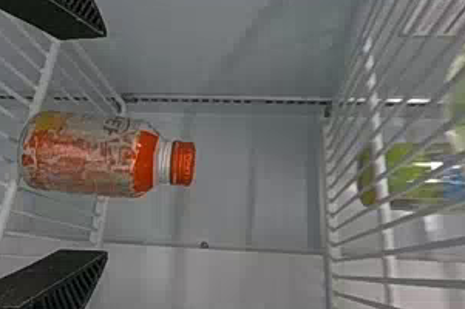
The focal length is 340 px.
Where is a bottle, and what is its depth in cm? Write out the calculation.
Pixel: (87, 153)
Edge pixels: (18, 149), (194, 162)
Span in pixels = sqrt((194 - 18)**2 + (162 - 149)**2) = 176 px
Physical span ~ 12.9 cm
Distance from the camera = focal length * physical span / span in pixels = 340 * 12.9 / 176 = 24.9 cm
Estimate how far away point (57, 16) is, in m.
0.151
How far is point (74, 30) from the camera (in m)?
0.167
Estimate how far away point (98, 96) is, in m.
0.430
